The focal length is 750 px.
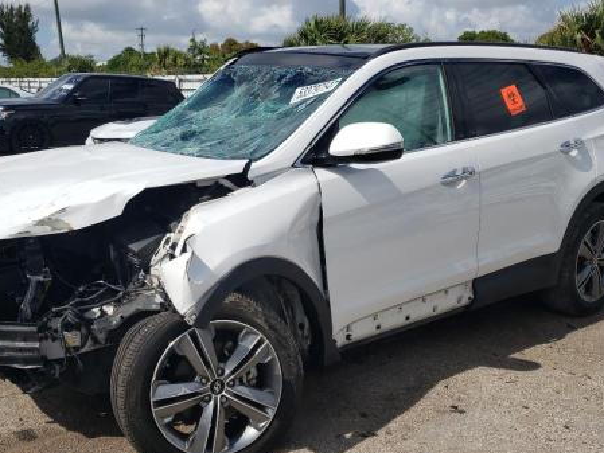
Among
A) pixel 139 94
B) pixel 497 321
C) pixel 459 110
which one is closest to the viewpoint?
pixel 459 110

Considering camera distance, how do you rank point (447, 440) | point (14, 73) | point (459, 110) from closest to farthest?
1. point (447, 440)
2. point (459, 110)
3. point (14, 73)

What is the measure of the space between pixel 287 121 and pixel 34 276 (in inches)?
56.8

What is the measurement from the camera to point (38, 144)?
49.2 ft

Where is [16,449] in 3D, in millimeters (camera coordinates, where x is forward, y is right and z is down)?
(3484, -1361, 1065)

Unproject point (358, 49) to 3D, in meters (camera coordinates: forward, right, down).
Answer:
(4.27, 0.32, -1.00)

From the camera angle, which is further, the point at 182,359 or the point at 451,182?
the point at 451,182

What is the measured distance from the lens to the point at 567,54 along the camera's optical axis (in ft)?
16.9

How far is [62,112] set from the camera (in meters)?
15.0

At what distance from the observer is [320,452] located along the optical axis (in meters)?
3.46

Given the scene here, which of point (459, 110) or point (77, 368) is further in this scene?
point (459, 110)

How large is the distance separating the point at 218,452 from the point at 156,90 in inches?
526

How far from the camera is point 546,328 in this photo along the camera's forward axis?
508cm

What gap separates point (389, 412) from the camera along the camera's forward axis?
3877 millimetres

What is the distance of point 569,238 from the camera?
4.87 metres

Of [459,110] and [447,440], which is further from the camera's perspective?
[459,110]

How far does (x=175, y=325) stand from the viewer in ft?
10.1

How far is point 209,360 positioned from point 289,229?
27.4 inches

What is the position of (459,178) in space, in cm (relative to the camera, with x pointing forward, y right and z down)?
(411, 85, -26)

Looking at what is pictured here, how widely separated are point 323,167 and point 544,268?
1.90 m

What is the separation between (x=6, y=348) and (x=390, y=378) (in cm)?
214

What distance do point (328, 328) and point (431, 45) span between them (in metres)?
1.76

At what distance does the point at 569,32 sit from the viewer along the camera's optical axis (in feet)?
52.0
